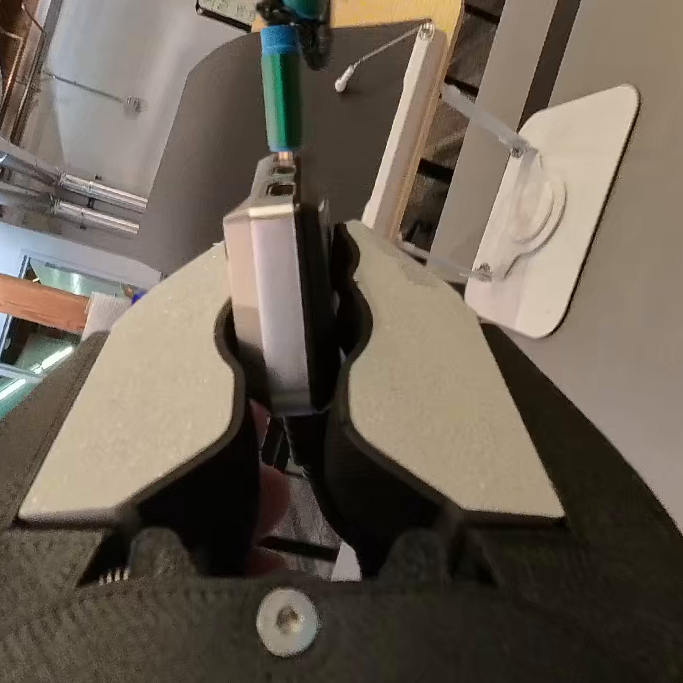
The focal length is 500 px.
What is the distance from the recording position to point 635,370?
1.191 ft

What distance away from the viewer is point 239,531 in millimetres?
92

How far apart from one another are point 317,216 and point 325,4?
56mm

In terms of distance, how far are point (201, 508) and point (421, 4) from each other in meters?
0.474

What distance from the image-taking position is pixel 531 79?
1.861ft

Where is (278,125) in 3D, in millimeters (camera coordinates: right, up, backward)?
(-17, 56, -119)

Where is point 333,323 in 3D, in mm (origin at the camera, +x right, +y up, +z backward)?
(-3, 4, -95)

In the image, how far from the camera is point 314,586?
5.6 cm

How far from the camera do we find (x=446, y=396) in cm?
8.2

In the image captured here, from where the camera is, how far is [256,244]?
0.274 ft

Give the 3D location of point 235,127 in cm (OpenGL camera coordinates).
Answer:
(-12.1, 24.0, -51.2)

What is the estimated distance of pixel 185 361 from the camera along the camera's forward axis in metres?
0.083

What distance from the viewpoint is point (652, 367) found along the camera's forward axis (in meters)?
0.353

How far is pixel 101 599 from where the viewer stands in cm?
5.2
